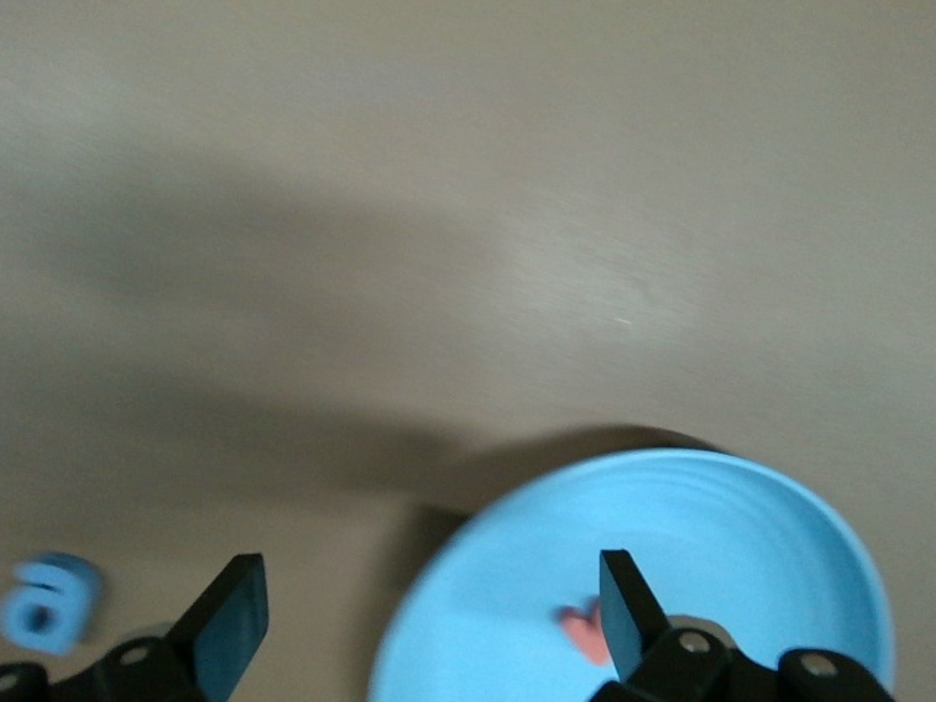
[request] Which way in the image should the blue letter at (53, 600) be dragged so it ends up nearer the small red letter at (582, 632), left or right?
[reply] Right.
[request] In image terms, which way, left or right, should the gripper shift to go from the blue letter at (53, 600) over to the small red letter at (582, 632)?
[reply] Right.
